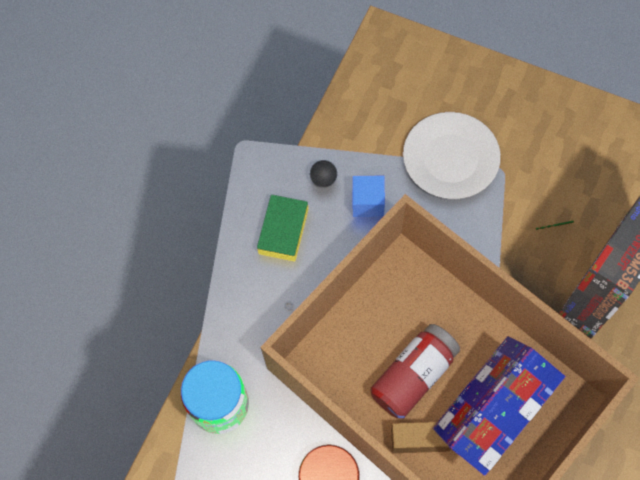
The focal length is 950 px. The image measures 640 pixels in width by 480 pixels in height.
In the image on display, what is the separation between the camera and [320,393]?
4.089 feet

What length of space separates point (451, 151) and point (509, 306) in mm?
282

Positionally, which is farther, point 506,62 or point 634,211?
point 506,62

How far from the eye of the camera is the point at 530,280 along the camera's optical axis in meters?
1.424

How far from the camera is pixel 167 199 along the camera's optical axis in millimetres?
2426

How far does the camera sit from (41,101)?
2.541 m

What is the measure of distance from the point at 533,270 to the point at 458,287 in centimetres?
11.7

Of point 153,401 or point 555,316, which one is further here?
point 153,401

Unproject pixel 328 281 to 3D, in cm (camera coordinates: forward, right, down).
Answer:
(130.3, 1.2, 5.7)

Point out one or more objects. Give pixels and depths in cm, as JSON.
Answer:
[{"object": "box", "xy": [416, 438], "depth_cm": 129.1}, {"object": "block", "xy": [368, 196], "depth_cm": 142.8}]

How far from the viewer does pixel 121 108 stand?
2.528m

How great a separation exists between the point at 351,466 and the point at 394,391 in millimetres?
117

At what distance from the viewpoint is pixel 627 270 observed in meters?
1.118

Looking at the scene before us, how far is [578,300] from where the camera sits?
121.4 cm

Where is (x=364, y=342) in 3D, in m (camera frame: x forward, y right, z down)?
(1.391, 0.065, 0.150)

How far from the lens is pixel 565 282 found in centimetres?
142.2

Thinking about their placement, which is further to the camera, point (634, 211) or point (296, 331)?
point (296, 331)

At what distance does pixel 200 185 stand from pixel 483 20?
899mm
